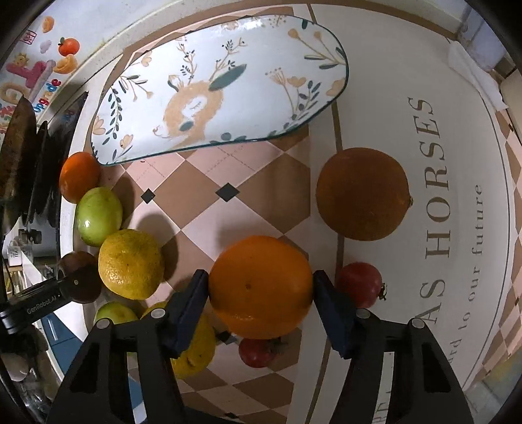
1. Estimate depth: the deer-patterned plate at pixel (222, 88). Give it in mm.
148
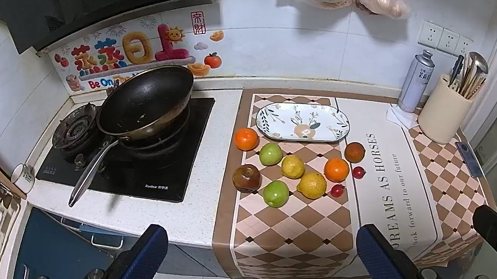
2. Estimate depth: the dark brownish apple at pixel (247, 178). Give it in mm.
519
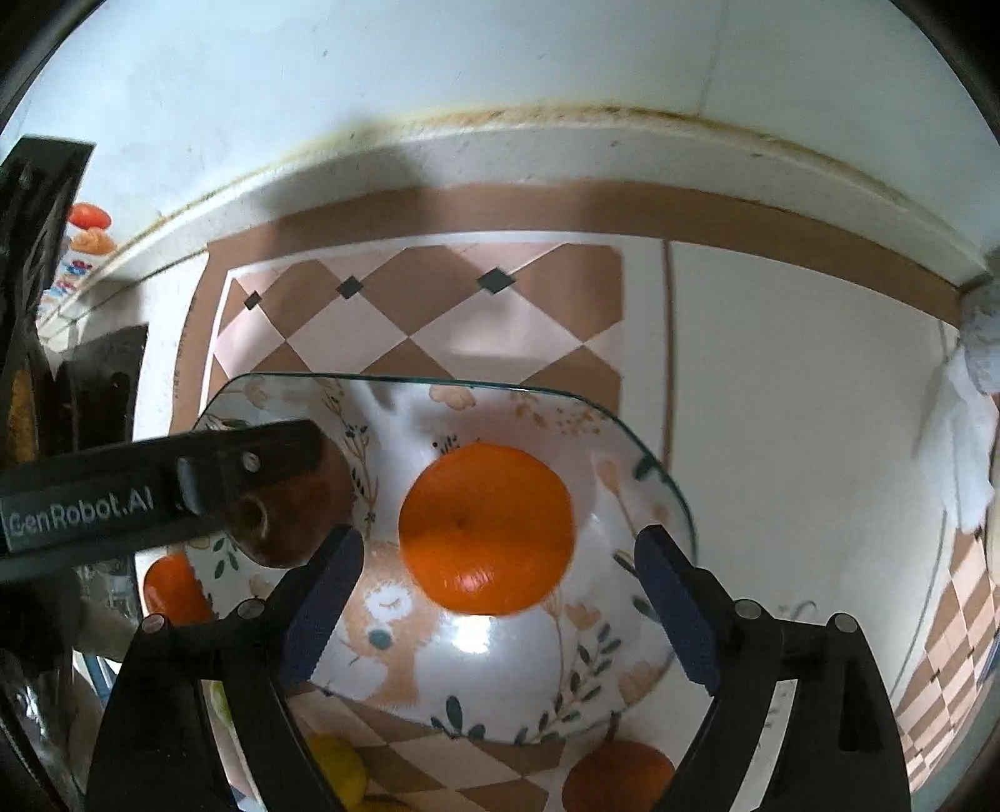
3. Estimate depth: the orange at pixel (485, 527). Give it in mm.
113
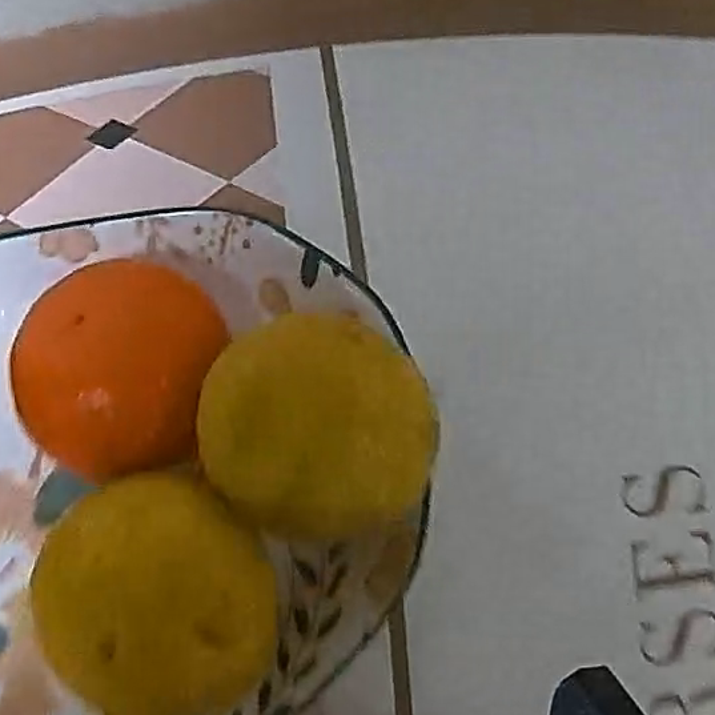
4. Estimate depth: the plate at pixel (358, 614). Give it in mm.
214
